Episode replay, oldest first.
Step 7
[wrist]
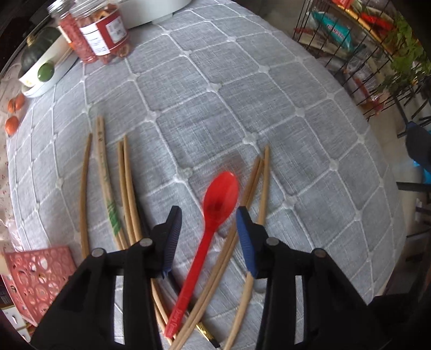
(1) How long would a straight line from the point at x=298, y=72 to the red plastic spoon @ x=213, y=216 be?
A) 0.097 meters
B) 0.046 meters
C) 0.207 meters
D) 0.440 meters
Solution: C
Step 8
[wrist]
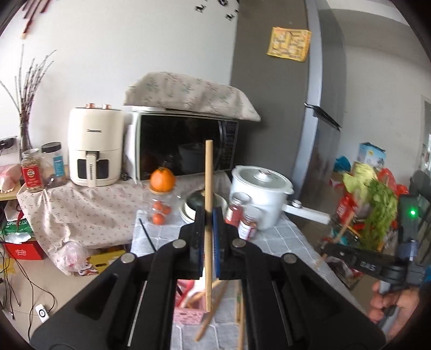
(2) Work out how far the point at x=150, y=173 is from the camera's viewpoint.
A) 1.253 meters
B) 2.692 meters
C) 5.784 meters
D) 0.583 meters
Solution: D
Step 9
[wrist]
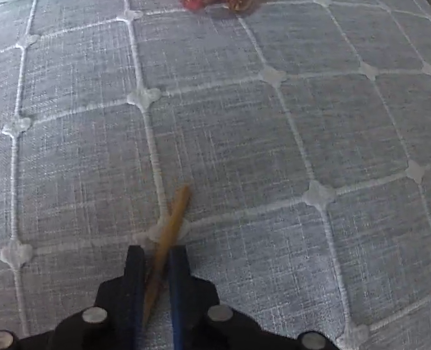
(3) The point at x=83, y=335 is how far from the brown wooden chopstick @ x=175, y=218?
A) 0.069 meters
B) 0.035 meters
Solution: A
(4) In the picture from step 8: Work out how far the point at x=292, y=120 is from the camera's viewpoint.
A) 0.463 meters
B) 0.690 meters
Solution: B
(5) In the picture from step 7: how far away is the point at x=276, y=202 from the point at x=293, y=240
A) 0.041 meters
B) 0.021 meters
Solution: A
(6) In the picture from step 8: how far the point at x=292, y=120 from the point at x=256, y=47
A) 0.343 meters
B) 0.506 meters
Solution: B
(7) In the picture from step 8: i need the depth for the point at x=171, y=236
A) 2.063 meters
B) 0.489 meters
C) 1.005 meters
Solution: B
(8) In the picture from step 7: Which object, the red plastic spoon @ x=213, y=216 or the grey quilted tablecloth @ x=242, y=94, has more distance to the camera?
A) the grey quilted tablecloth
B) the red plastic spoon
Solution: A
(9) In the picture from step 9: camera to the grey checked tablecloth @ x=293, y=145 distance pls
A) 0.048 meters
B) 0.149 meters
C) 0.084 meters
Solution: B
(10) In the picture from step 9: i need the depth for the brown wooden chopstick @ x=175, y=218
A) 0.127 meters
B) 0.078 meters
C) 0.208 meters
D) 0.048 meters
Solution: A
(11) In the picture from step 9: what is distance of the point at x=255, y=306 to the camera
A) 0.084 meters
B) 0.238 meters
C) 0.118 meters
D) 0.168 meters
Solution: C
